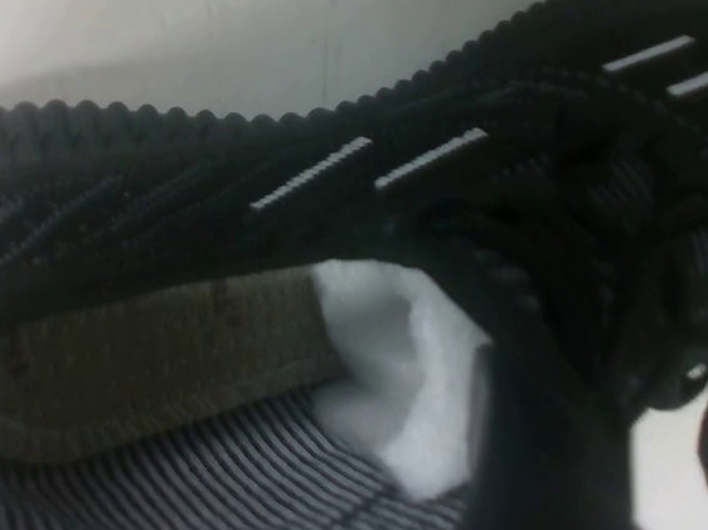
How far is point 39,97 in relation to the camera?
6.54 inches

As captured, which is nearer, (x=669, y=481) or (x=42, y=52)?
(x=42, y=52)

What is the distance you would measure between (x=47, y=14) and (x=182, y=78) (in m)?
0.03

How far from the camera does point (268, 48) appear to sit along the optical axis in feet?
0.57

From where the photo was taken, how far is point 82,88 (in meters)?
0.17

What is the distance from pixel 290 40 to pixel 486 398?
10.8 cm

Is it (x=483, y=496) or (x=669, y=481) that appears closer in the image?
(x=483, y=496)

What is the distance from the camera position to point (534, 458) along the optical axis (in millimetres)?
83

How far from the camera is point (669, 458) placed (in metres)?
0.27

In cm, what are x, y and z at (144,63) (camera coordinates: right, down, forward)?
(-4.7, -4.5, 16.9)

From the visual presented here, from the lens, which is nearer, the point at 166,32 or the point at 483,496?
the point at 483,496

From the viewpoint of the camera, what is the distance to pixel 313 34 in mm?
178

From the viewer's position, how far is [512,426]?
0.09 m

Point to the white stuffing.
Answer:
(408, 378)

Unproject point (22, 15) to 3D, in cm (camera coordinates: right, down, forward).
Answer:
(-7.0, -5.3, 15.8)

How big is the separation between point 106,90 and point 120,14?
17mm

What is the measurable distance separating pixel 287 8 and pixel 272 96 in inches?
0.80

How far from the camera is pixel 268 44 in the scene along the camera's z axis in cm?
17.5
